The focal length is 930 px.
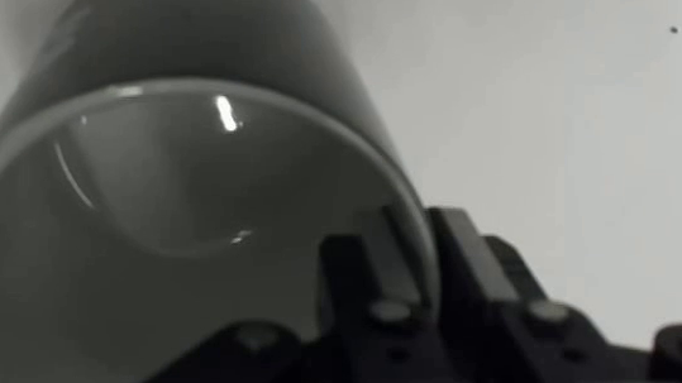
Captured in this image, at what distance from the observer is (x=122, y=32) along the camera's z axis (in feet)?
0.49

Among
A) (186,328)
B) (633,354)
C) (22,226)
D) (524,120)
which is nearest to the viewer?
(633,354)

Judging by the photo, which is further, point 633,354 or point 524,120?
point 524,120

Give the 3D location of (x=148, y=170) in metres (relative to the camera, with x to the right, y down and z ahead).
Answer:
(-0.047, -0.005, 0.224)

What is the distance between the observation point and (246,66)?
0.14m

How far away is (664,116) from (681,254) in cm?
4.4

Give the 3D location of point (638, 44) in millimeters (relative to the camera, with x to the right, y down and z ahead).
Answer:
(75, -38, 247)

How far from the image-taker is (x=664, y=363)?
0.404 feet

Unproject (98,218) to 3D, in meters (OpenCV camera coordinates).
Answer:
(-0.059, 0.006, 0.222)

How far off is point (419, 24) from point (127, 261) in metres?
0.09

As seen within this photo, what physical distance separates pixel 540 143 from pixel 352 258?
0.12 metres

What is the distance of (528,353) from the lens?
0.400 ft

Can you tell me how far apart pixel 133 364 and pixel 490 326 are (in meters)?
0.09

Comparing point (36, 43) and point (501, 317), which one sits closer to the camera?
point (501, 317)

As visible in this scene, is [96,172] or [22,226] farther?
[96,172]

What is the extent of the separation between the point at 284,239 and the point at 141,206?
0.120 ft

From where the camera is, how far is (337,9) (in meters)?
0.23

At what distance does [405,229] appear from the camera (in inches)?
6.15

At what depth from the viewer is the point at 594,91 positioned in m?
0.25

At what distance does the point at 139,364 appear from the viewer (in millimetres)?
190

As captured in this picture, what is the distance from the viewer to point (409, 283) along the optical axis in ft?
0.47

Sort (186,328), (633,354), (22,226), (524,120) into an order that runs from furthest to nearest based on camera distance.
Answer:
1. (524,120)
2. (186,328)
3. (22,226)
4. (633,354)
